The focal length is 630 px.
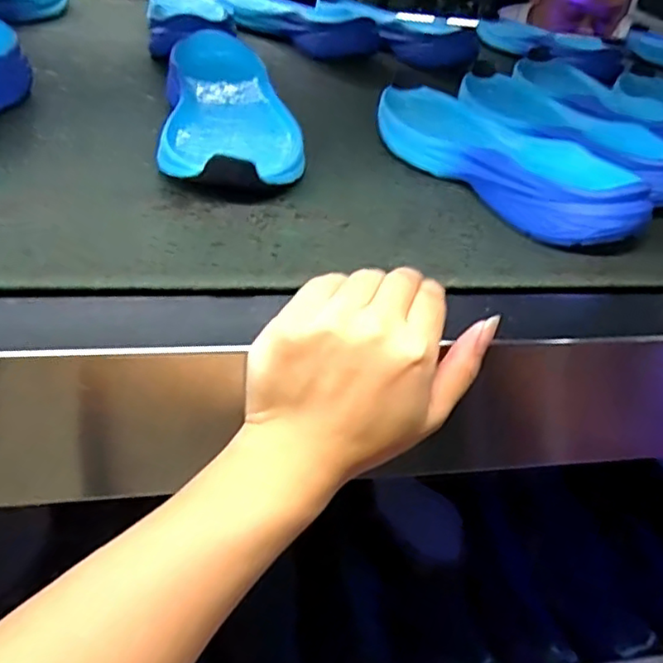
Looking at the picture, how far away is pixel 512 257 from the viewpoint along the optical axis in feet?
1.269

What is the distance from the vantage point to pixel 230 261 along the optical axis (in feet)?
1.142

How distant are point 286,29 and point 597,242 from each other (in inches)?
19.96

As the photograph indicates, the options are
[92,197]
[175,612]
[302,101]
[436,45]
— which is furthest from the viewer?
[436,45]

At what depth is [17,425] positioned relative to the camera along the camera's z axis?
0.730 meters

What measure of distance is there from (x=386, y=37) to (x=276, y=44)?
13.3 centimetres

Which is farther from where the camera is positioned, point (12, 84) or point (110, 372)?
point (110, 372)

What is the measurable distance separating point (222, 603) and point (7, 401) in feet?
1.865

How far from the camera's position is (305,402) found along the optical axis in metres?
0.272

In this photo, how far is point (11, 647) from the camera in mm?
201

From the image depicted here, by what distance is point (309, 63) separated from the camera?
72.2 cm

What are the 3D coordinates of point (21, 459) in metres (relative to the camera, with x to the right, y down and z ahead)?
(-0.365, 0.151, 0.752)

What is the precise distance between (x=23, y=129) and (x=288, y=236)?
24.6 cm

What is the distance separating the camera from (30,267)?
32.6cm

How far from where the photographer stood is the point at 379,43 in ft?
2.425

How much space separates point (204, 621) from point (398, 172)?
352mm

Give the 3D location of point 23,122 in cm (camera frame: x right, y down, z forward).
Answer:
(-23.6, -16.1, 48.9)

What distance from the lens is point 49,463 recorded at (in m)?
0.783

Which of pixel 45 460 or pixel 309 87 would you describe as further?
pixel 45 460

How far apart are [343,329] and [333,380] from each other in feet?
0.073

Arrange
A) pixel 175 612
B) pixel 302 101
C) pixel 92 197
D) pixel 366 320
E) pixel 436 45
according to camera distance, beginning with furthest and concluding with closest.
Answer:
pixel 436 45, pixel 302 101, pixel 92 197, pixel 366 320, pixel 175 612

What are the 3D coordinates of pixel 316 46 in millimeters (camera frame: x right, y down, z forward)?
(-17, -329, 727)

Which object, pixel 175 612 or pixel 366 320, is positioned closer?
pixel 175 612
